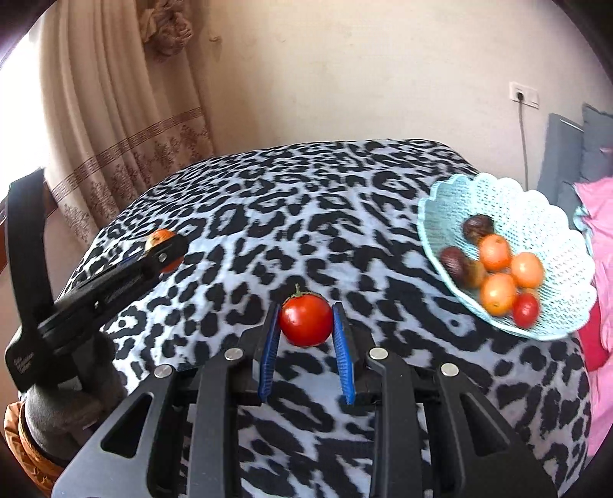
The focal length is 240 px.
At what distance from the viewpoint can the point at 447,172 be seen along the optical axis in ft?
1.108

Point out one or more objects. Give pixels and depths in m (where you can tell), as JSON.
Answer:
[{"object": "beige patterned curtain", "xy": [126, 126], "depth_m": 0.619}, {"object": "pale blue lace-pattern bowl", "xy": [536, 215]}, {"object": "cable", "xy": [521, 115]}, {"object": "red tomato", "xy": [305, 319], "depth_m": 0.109}]

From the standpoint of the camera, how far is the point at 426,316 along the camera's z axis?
17.8 centimetres

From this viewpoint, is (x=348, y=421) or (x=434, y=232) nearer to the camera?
(x=348, y=421)

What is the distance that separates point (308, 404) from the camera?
145mm

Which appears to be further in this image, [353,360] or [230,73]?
[230,73]

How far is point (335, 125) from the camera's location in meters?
0.918

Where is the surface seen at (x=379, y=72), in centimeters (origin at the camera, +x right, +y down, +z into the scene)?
(30.5, -71.8, 70.7)

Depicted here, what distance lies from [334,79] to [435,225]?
2.930 ft

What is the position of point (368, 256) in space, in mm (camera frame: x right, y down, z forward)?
(68, 6, 240)

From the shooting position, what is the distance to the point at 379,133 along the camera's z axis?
885 millimetres

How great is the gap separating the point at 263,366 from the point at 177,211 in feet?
1.297

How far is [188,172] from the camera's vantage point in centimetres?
53.4

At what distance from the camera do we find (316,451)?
4.59 inches

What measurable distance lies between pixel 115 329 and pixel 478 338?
1.281ft

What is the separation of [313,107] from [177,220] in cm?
81.9

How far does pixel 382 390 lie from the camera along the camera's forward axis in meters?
0.059

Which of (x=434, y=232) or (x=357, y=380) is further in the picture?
(x=434, y=232)
